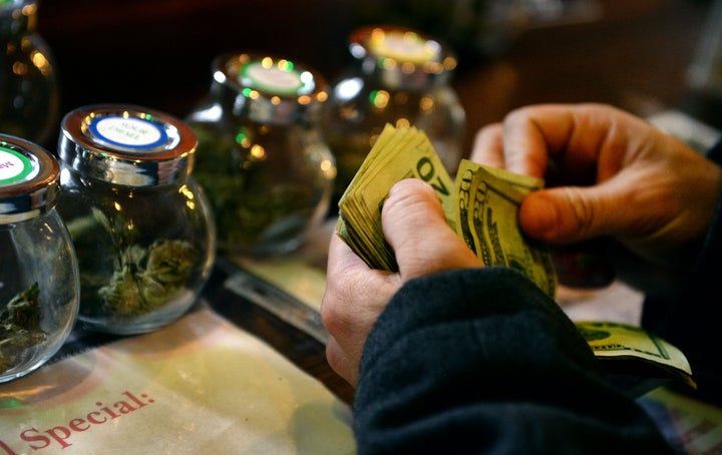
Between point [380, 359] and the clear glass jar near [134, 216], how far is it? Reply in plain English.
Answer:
That's roughly 16.1 cm.
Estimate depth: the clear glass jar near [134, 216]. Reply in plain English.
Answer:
It's roughly 65.2 cm from the lens.
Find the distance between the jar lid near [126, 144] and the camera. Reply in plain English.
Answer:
I'd estimate 64.2 cm.
